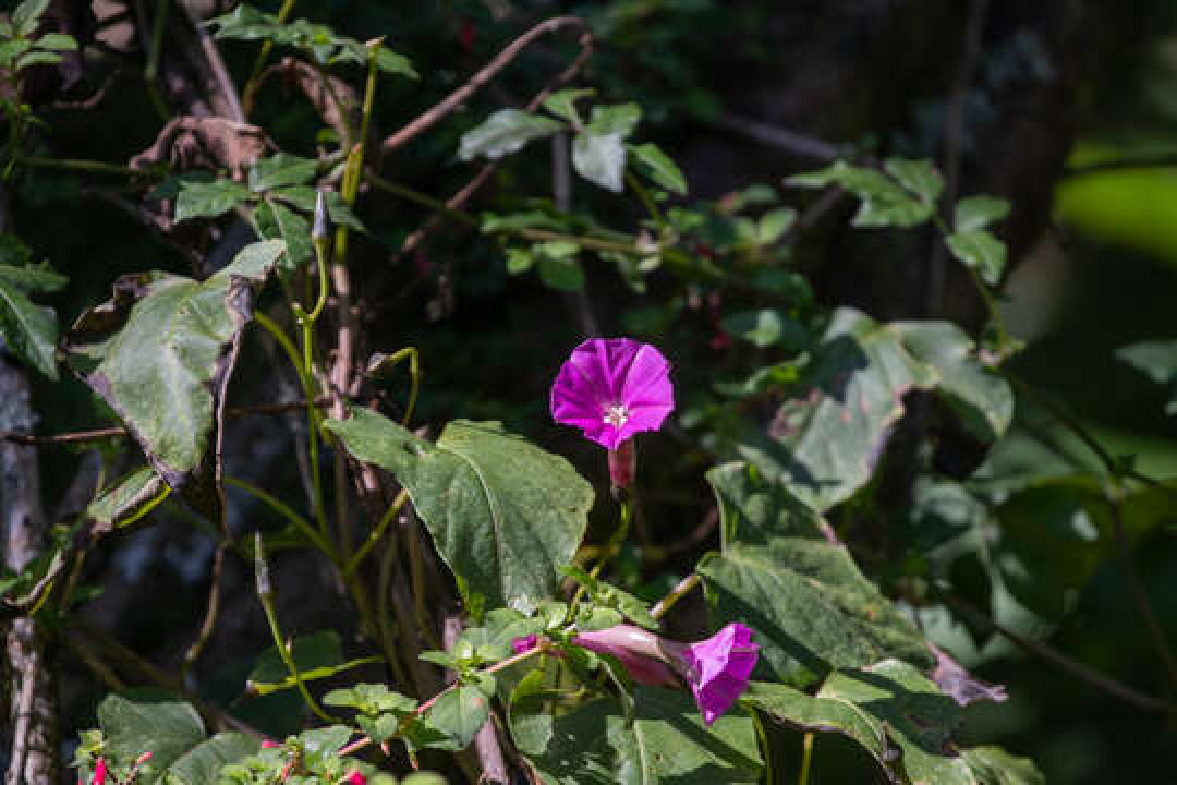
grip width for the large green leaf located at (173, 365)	64 millimetres
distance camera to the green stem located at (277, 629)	695 millimetres
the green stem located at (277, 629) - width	4 millimetres
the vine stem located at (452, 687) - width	2 millimetres
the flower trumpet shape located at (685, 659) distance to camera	658 millimetres
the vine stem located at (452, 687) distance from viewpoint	627 millimetres
